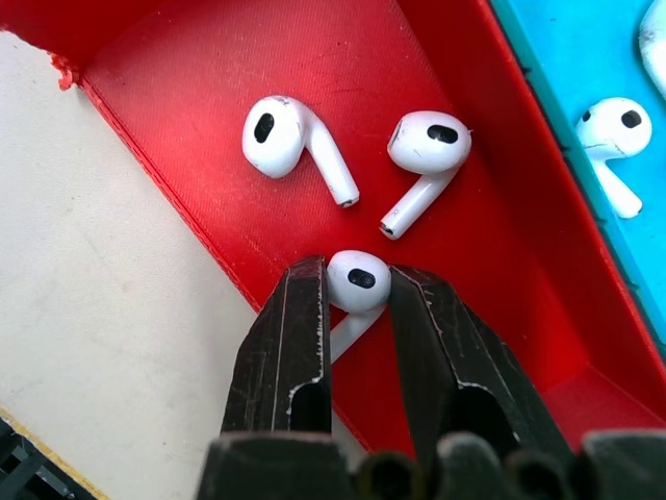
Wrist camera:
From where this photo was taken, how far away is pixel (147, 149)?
Estimated at 0.099 meters.

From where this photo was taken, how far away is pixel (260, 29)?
Estimated at 0.093 meters.

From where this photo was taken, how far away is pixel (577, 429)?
Estimated at 0.107 meters.

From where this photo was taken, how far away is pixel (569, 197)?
Estimated at 0.077 meters.

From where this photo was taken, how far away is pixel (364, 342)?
Estimated at 0.113 meters.

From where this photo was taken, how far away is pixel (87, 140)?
Estimated at 0.098 meters.

